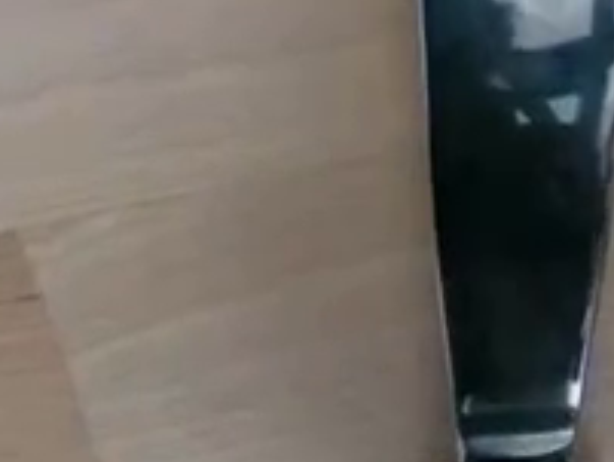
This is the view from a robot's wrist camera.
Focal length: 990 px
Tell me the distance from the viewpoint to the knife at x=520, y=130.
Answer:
Depth: 8.9 cm.
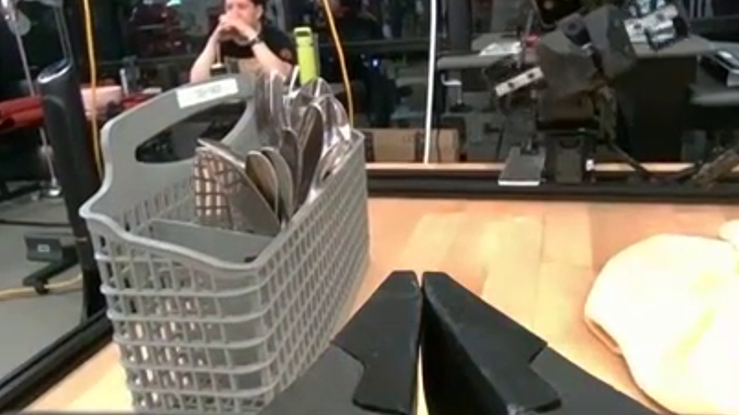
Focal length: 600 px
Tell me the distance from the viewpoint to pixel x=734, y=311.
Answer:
Depth: 42.0 cm.
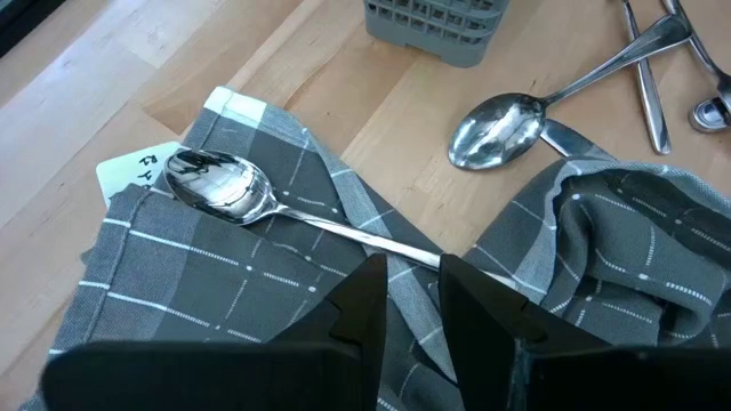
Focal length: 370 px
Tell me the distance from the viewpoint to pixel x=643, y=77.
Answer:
Depth: 23.5 cm.
